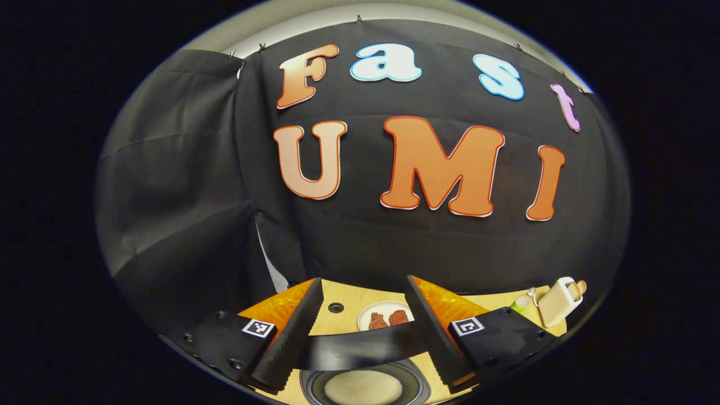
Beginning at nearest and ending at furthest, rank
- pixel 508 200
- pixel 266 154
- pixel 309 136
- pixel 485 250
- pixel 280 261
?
pixel 508 200 < pixel 485 250 < pixel 309 136 < pixel 266 154 < pixel 280 261

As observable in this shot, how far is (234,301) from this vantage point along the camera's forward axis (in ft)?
2.00

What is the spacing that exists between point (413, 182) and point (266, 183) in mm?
605

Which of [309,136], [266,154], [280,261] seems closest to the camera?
[309,136]

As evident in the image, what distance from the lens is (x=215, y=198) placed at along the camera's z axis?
0.56 metres

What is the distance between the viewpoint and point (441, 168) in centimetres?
43.0

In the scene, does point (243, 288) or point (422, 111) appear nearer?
point (422, 111)

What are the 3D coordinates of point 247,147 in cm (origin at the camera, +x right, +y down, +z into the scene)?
(-50.1, -28.6, 64.2)

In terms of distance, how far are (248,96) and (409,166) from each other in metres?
0.80

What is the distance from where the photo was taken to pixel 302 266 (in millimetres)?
890

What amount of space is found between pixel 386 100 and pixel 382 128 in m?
0.10

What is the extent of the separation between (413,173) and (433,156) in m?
0.08

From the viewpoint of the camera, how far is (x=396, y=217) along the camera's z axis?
0.52 metres

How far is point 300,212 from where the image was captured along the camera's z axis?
2.162 feet

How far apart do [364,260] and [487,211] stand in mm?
445

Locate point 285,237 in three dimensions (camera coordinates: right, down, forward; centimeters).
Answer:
(-37.7, 18.5, 82.4)

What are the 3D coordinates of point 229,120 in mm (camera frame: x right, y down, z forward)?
(-609, -442, 577)

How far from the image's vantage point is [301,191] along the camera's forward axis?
2.045 ft

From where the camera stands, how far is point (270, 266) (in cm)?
87.6

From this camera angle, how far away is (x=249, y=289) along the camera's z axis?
713mm

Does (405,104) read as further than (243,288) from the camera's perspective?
No

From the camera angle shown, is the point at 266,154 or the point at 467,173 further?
the point at 266,154

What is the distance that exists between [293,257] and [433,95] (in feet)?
3.24
